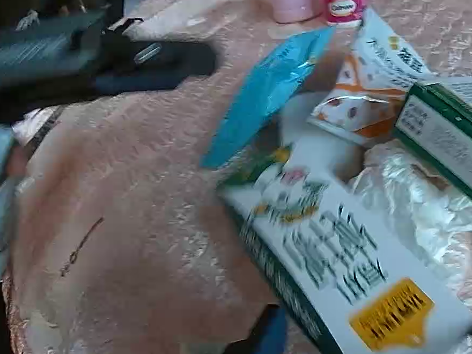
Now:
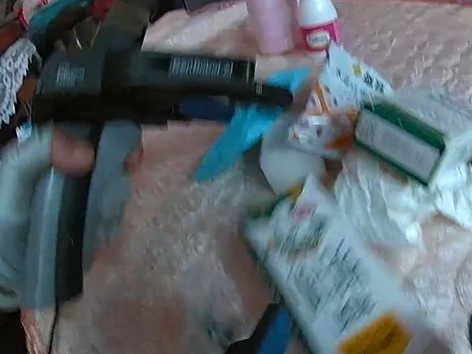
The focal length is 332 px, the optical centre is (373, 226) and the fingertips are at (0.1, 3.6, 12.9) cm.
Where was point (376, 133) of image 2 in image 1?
[425, 125]
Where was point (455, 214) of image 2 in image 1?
out of view
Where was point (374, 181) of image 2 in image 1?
[403, 185]
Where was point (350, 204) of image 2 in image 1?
[370, 208]
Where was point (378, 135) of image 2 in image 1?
[428, 128]
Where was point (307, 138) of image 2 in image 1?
[336, 118]
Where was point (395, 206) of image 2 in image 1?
[425, 219]
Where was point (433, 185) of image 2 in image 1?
out of view
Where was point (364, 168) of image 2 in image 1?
[395, 168]
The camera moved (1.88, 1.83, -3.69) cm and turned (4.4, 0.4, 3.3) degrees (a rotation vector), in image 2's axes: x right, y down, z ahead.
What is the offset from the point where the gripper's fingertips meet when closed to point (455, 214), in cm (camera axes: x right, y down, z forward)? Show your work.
In image 1: out of view, so can't triangulate
Estimated depth ≈ 18.1 cm
Right of the camera = (x - centre x) * depth / focal length = (455 - 373) * 18.1 / 332 = 4.5 cm
Down from the camera = (y - centre y) * depth / focal length = (214 - 226) * 18.1 / 332 = -0.7 cm
From the fingertips = (right, down, depth) - fingertips = (4.5, -0.7, 18.1) - (0.1, 3.6, 12.9) = (4.4, -4.3, 5.2) cm
Between the fingers? no
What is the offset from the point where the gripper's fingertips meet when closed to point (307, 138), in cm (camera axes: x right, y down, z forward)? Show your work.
In image 1: (336, 118)
Lens distortion: too large to triangulate
Estimated depth ≈ 19.3 cm
Right of the camera ≈ -4.0 cm
Down from the camera ≈ -5.3 cm
From the fingertips = (right, down, depth) - fingertips = (-4.0, -5.3, 19.3) - (0.1, 3.6, 12.9) = (-4.1, -8.9, 6.4) cm
Between the fingers? no
